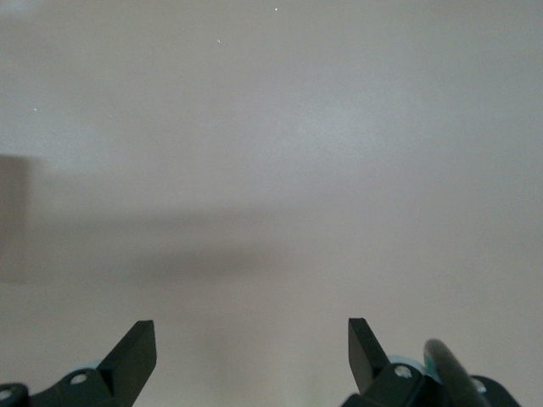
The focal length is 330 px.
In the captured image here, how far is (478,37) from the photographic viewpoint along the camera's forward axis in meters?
0.57

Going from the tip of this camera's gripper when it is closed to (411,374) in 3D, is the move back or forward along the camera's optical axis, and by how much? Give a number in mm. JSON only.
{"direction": "back", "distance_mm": 60}

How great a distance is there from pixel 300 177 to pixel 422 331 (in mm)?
386

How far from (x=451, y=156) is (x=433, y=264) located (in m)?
0.21

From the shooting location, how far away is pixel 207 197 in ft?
2.03

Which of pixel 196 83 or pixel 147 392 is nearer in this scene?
pixel 196 83

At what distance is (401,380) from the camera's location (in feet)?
0.33

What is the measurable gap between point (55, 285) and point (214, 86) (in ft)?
1.63

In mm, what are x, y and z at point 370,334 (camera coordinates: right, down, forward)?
(38, 51, 130)

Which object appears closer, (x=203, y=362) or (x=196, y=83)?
(x=196, y=83)

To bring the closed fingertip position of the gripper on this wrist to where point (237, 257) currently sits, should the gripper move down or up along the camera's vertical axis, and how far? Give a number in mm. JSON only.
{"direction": "down", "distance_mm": 41}

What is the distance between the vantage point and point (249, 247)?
627 millimetres

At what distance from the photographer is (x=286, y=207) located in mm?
617

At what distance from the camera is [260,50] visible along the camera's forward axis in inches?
23.05

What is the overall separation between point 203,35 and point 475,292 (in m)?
0.70

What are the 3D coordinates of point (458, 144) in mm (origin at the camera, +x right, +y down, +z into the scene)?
(339, -111, 598)

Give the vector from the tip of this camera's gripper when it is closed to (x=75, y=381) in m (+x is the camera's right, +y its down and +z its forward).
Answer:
(-0.051, -0.004, -0.062)

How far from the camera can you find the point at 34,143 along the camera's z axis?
610 millimetres

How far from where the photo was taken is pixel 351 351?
5.59 inches

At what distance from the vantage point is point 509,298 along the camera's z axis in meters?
0.63

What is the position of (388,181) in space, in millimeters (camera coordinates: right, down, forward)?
(213, -43, 609)

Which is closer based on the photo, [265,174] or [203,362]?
[265,174]

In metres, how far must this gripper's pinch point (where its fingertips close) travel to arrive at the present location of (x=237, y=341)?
0.53

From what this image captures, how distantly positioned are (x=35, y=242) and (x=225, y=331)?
16.15 inches

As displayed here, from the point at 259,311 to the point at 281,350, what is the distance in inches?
3.65
